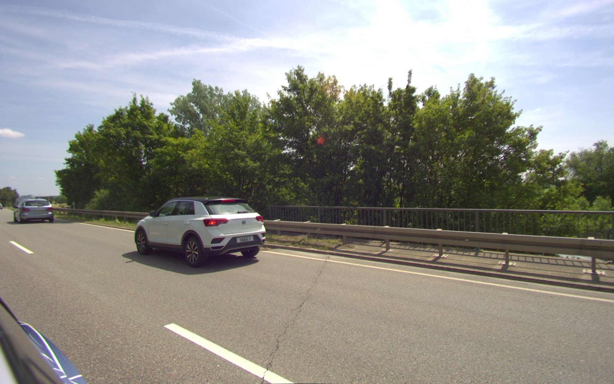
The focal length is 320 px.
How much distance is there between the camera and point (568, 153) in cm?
1040

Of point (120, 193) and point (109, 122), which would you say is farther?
point (120, 193)

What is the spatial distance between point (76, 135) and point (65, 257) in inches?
1338

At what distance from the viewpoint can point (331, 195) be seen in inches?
602

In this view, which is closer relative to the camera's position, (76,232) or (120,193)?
(76,232)

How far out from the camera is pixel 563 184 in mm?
10185

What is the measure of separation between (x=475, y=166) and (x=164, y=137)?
22653 millimetres

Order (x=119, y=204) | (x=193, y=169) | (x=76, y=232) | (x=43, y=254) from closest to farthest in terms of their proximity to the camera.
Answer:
(x=43, y=254) → (x=76, y=232) → (x=193, y=169) → (x=119, y=204)

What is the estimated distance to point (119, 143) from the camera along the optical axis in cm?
2418

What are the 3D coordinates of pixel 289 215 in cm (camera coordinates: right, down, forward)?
(-26, 48, 641)

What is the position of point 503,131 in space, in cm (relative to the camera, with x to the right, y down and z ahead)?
(610, -175, 968)

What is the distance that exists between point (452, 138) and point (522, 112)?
240 centimetres

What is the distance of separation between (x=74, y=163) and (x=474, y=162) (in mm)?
41139

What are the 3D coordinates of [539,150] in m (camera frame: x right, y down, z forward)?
(7.91, -1.31, 10.61)

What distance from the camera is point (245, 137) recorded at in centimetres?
1808

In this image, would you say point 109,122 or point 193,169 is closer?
point 193,169

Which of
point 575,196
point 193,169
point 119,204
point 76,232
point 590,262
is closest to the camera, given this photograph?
point 590,262

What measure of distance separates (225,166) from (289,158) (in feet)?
24.5

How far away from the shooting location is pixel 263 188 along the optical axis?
18.9m

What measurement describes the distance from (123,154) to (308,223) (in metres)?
23.5

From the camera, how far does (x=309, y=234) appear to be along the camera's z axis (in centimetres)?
668

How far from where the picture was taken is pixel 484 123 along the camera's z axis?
10.4m

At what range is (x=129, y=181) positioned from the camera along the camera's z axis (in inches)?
1026
